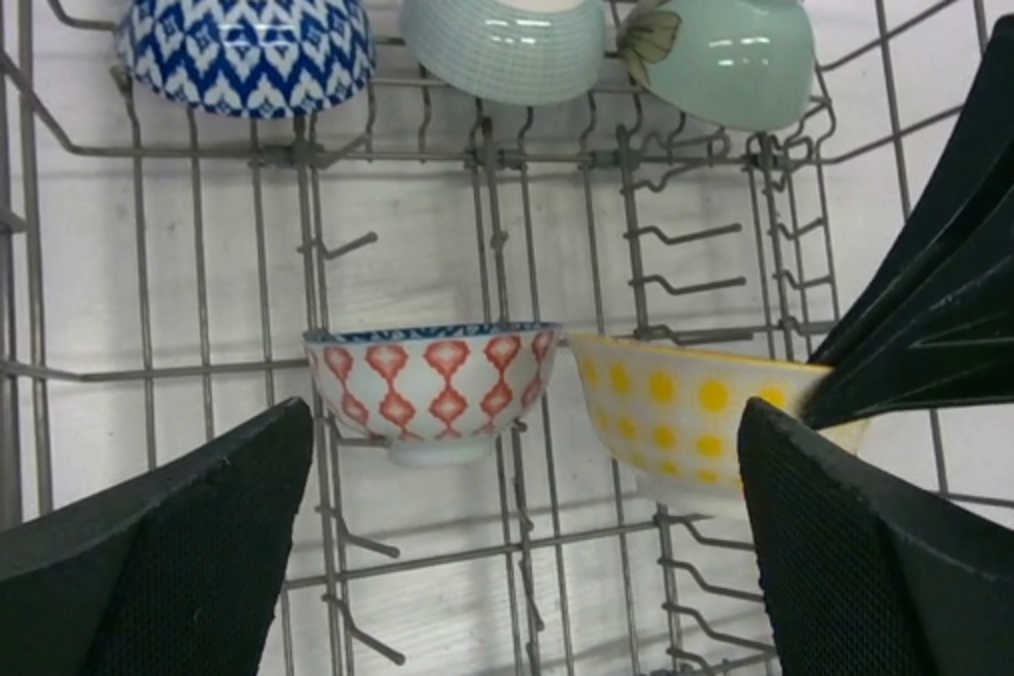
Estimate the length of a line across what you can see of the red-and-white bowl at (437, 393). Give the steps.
Actual span ~ 9.3 cm
Edges: (325, 400), (543, 391)
Span in pixels = sqrt((543 - 325)**2 + (400 - 391)**2) = 218 px
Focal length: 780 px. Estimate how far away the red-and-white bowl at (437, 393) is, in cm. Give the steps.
Depth = focal length * actual span / span in pixels = 780 * 9.3 / 218 = 33.3 cm
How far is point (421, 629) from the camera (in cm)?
43.0
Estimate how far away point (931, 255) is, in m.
0.23
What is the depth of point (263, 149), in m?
0.41
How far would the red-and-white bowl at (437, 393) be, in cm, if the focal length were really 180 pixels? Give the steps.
Depth = focal length * actual span / span in pixels = 180 * 9.3 / 218 = 7.7 cm
